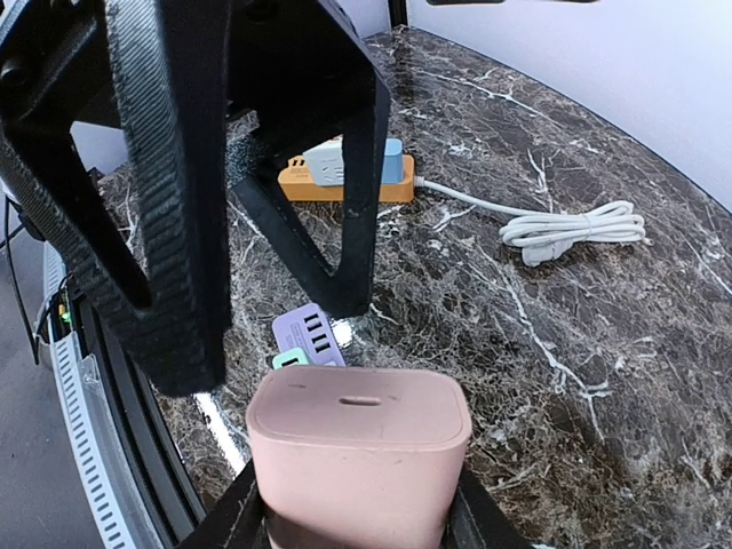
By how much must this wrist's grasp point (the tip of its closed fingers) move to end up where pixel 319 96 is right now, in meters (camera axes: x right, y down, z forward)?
(-0.012, -0.110, 0.025)

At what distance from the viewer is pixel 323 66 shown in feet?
0.36

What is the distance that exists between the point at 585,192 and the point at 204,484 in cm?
51.8

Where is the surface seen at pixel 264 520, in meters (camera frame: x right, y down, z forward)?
(-0.021, 0.056, 0.076)

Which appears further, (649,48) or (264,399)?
(649,48)

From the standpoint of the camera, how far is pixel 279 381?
8.1cm

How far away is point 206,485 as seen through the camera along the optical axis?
300 mm

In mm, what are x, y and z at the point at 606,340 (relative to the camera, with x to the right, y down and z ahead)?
(239, 61, 317)

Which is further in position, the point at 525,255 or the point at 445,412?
the point at 525,255

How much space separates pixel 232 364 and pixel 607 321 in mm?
369

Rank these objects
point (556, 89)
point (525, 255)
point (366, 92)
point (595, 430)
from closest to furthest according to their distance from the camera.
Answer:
point (366, 92) → point (595, 430) → point (525, 255) → point (556, 89)

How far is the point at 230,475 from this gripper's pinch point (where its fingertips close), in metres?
0.27

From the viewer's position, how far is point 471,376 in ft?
1.06

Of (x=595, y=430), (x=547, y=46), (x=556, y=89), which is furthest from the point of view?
(x=556, y=89)

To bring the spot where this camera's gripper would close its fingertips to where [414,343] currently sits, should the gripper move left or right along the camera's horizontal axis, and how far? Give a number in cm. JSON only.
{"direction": "right", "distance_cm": 5.3}

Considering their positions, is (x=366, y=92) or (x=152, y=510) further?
(x=152, y=510)

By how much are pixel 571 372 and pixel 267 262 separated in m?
0.33

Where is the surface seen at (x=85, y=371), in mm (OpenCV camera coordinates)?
(-314, 111, 373)

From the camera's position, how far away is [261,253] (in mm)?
432

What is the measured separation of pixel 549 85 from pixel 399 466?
0.69m

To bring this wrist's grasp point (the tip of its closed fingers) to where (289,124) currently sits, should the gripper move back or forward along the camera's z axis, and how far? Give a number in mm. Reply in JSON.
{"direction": "forward", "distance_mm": 30}

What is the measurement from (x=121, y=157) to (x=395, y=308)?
618 mm

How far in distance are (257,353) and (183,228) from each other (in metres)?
0.33

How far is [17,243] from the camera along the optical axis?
542mm

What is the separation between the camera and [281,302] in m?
0.39

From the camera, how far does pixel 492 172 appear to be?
17.78 inches

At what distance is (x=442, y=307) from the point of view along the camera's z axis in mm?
365
